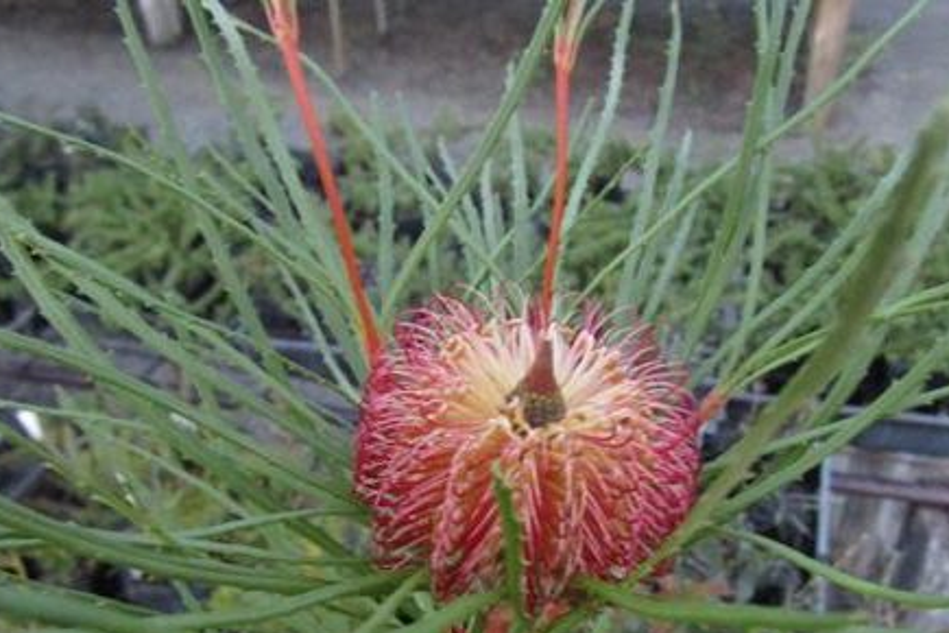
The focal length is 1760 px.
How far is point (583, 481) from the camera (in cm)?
41.7
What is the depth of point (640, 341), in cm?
49.2
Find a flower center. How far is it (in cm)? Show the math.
Pixel: (542, 389)
Endpoints: (539, 426), (544, 337)
Size in pixels = sqrt((544 - 539)**2 + (426 - 337)**2) = 89 px
Real size ~ 2.0 cm
Depth = focal length * real size / size in pixels = 1760 * 2.0 / 89 = 39.6 cm
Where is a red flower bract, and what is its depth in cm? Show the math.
Pixel: (526, 435)
Endpoints: (361, 439), (697, 457)
Size in pixels = sqrt((697 - 361)**2 + (457 - 439)**2) = 336 px
Real size ~ 8.2 cm
Depth = focal length * real size / size in pixels = 1760 * 8.2 / 336 = 43.0 cm
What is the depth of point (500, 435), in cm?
41.9
